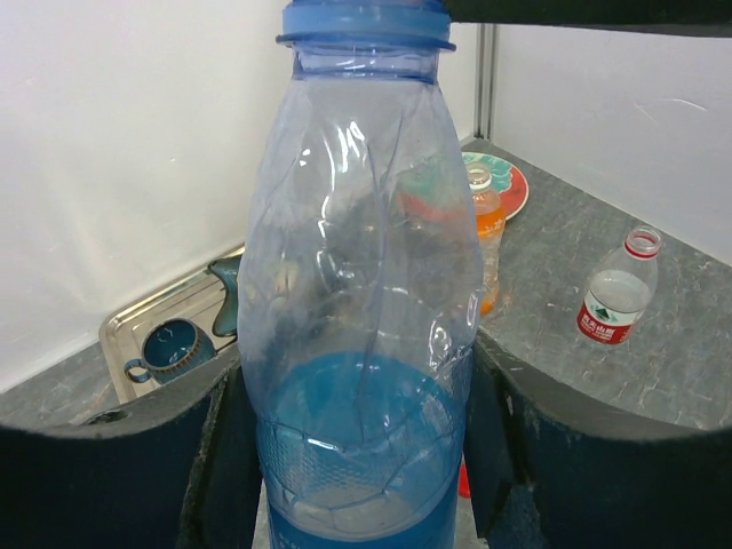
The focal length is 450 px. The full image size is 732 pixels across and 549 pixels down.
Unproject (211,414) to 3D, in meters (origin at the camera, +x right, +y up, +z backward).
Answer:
(-0.028, -0.024, -0.077)

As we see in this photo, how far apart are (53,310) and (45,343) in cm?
6.0

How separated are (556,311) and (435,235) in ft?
1.839

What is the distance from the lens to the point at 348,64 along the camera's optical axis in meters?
0.085

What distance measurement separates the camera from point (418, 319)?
0.306 feet

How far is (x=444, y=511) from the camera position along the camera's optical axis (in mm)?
99

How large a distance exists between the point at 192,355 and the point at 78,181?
0.269 metres

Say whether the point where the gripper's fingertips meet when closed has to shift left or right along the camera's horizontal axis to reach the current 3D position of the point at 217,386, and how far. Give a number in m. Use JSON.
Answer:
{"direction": "left", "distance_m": 0.030}

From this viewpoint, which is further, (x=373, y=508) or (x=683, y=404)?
(x=683, y=404)

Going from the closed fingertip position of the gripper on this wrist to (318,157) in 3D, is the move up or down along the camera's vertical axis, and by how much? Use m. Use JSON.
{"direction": "up", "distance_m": 0.042}

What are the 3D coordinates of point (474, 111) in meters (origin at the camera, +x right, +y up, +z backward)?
(0.208, 0.338, -0.915)

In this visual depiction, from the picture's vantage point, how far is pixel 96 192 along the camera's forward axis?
0.589 m

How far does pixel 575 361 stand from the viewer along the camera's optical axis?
0.545 metres

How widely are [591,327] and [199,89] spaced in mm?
584

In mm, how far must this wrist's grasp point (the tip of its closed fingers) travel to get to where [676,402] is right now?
500

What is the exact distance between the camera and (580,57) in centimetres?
69.5

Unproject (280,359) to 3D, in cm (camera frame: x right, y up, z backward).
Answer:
(-1.9, -1.7, -9.2)

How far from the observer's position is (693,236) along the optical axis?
2.152 feet

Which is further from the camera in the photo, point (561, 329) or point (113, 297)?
point (113, 297)

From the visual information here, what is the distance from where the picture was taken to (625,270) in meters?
0.460

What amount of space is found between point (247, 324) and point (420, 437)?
1.75 inches

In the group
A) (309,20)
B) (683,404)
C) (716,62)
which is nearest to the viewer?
(309,20)

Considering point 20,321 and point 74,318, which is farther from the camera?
point 74,318

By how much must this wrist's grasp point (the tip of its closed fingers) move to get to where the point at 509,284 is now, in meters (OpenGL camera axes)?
(0.198, 0.007, -0.492)

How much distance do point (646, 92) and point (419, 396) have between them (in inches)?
28.71

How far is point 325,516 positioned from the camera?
0.305 ft

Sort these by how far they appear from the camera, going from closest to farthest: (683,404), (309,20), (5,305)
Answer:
(309,20)
(683,404)
(5,305)
